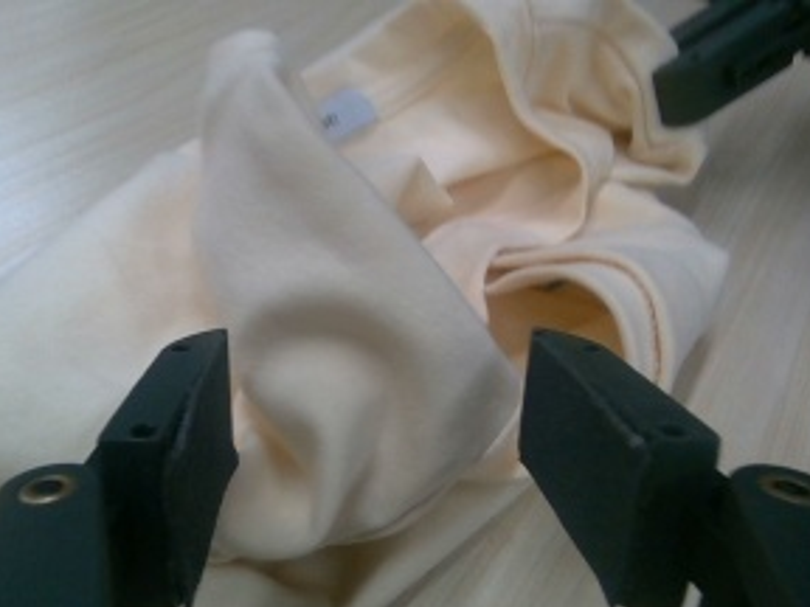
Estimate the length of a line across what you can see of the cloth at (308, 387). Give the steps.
Physical size ≈ 12.6 cm
Edge pixels: (137, 174), (444, 558)
Size in pixels = √((444 - 137)² + (558 - 174)²) = 492 px
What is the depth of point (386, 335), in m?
0.098
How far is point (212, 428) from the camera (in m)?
0.088
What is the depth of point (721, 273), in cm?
14.0
